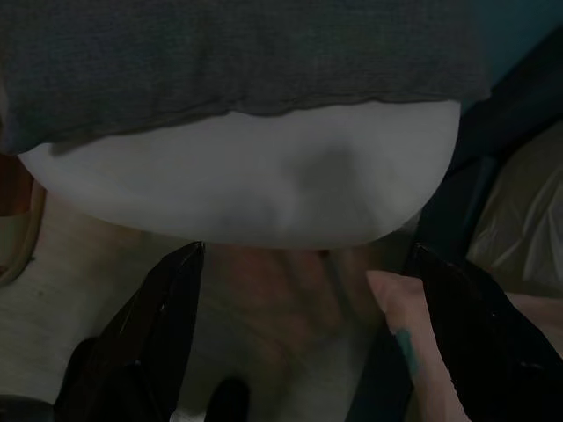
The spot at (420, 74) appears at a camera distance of 0.260 m.
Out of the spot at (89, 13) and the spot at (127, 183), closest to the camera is the spot at (89, 13).
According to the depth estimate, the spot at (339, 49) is 0.241 m from the camera.
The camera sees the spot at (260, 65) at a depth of 0.242 m.
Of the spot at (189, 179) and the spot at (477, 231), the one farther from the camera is the spot at (477, 231).
